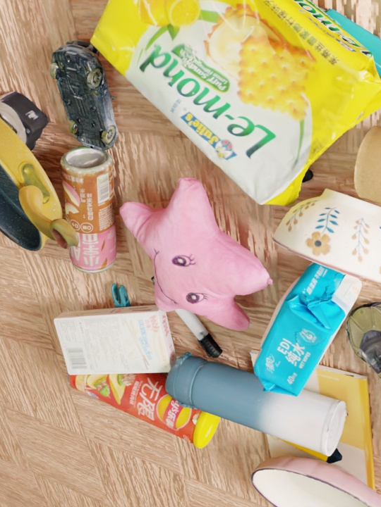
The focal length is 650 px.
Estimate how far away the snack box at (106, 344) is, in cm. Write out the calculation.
Opposite edges: (60, 347), (173, 339)
Real span parallel to the image plane ≈ 14.8 cm
Span in the image = √((173 - 60)² + (347 - 339)²) = 113 px
Distance from the camera = focal length · real span / span in the image = 650 · 14.8 / 113 = 85.1 cm
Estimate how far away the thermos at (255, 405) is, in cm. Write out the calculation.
Opposite edges: (169, 370), (343, 431)
Real span parallel to the image plane ≈ 22.1 cm
Span in the image = √((343 - 169)² + (431 - 370)²) = 184 px
Distance from the camera = focal length · real span / span in the image = 650 · 22.1 / 184 = 78.1 cm
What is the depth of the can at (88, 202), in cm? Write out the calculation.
Opposite edges: (87, 147), (90, 273)
Real span parallel to the image plane ≈ 14.6 cm
Span in the image = √((90 - 87)² + (273 - 147)²) = 126 px
Distance from the camera = focal length · real span / span in the image = 650 · 14.6 / 126 = 75.3 cm
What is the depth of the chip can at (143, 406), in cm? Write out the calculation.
Opposite edges: (70, 375), (209, 441)
Real span parallel to the image plane ≈ 21.3 cm
Span in the image = √((209 - 70)² + (441 - 375)²) = 154 px
Distance from the camera = focal length · real span / span in the image = 650 · 21.3 / 154 = 89.9 cm
